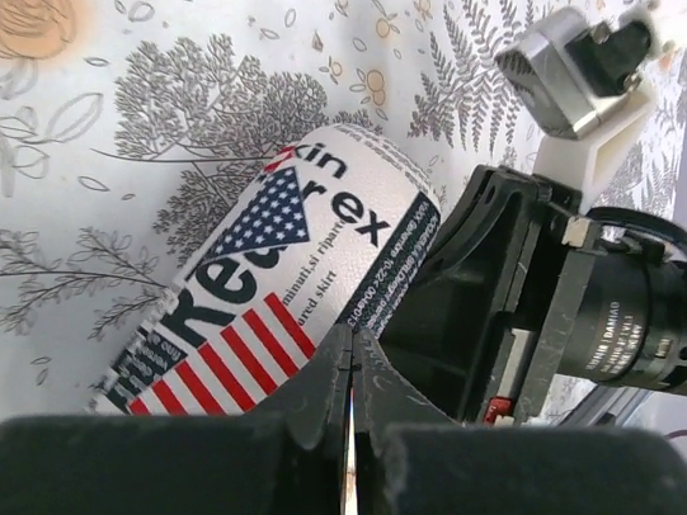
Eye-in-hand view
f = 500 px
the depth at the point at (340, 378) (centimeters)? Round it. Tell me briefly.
I'd say 10cm.

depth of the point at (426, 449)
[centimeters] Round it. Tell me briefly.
Approximately 3cm.

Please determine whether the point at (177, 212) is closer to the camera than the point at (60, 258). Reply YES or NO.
NO

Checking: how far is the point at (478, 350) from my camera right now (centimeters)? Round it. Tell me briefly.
The camera is 18cm from the point at (478, 350).

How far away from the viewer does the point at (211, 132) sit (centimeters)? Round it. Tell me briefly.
About 18cm.

